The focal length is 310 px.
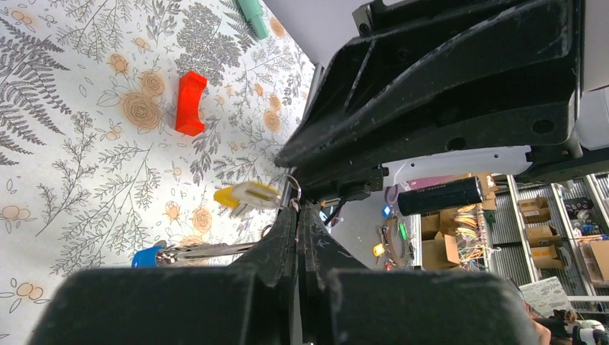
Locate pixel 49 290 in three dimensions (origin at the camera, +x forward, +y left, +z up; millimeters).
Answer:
(246, 207, -93)

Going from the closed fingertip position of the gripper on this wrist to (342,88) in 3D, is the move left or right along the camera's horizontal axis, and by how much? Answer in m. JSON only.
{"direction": "right", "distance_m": 0.021}

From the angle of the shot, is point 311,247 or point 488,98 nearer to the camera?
point 311,247

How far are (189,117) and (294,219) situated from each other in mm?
302

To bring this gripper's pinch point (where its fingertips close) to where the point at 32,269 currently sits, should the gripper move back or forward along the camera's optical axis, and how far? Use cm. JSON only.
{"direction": "forward", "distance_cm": 9.2}

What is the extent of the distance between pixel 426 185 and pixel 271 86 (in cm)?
59.1

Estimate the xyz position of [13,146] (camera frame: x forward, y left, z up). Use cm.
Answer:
(25.1, 24.0, 2.4)

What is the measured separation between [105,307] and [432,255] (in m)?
3.138

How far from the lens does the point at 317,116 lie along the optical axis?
0.152 meters

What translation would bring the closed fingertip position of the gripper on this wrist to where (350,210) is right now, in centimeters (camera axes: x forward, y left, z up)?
(50.3, -9.7, -5.4)

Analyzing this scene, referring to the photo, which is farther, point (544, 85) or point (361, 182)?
point (361, 182)

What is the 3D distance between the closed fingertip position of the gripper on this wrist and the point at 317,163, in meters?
0.027

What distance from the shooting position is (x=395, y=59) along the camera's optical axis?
0.487 feet

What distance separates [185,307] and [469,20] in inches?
5.41

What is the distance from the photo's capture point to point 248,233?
0.424 meters

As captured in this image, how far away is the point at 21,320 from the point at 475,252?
331.0 cm

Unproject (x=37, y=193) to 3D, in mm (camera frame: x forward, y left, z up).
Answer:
(255, 224, -15)

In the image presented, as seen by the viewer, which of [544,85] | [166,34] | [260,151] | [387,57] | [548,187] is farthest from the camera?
[548,187]

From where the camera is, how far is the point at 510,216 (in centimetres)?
359.7

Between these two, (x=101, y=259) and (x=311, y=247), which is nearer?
(x=311, y=247)

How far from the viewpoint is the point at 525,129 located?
5.07 inches

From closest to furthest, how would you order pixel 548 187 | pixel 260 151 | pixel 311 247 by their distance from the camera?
pixel 311 247
pixel 260 151
pixel 548 187

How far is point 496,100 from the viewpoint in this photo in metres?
0.130

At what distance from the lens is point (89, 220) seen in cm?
28.0

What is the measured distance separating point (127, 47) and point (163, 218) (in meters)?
0.199

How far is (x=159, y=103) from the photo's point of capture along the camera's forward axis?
36.5 cm

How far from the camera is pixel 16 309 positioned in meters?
0.230
